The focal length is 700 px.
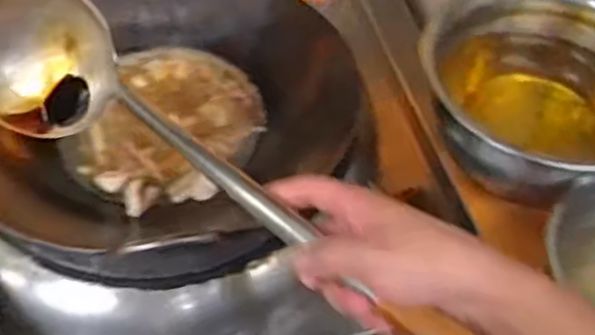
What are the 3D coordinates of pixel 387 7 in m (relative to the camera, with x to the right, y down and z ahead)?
(0.134, -0.240, 1.051)

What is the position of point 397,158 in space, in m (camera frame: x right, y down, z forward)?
(0.146, -0.013, 1.028)

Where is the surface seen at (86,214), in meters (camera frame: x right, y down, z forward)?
(-0.225, 0.050, 0.740)

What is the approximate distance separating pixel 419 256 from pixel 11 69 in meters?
0.389

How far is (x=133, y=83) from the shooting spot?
834 millimetres

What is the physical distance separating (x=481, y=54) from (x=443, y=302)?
44.9 cm

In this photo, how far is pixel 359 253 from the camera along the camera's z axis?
0.432m

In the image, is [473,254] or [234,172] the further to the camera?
[234,172]

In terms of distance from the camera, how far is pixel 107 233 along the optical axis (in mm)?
732

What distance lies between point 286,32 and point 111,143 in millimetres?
247

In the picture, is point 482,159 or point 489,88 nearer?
point 482,159

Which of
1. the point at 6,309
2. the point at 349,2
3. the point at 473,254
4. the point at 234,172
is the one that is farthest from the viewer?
the point at 349,2

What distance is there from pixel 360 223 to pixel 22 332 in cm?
48.3

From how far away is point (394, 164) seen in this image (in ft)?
3.390

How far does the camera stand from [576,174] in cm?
70.6

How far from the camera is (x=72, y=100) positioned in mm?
621

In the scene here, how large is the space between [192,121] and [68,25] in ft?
0.765

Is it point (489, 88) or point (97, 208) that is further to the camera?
point (489, 88)

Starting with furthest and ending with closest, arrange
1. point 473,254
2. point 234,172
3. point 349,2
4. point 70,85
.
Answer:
point 349,2 → point 70,85 → point 234,172 → point 473,254

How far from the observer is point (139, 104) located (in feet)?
1.823

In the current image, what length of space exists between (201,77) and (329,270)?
0.468 meters

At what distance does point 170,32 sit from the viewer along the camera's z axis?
34.80 inches

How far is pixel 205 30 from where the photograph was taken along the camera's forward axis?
0.870 meters
